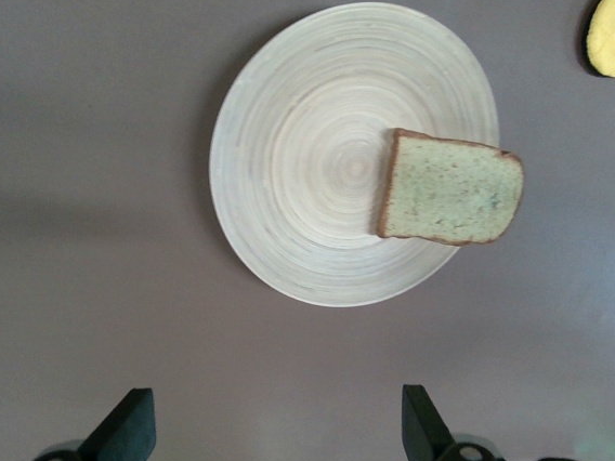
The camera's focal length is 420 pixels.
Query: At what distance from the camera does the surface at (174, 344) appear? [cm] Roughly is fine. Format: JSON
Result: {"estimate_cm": 46}
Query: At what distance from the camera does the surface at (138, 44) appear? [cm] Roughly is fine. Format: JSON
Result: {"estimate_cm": 36}
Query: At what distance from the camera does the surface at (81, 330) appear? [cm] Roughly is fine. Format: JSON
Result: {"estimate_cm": 43}
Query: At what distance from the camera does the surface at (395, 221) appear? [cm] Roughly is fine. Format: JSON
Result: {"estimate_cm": 45}
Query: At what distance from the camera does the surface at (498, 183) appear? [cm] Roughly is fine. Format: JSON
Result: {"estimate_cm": 43}
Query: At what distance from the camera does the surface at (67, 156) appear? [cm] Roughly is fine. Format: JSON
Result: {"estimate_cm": 37}
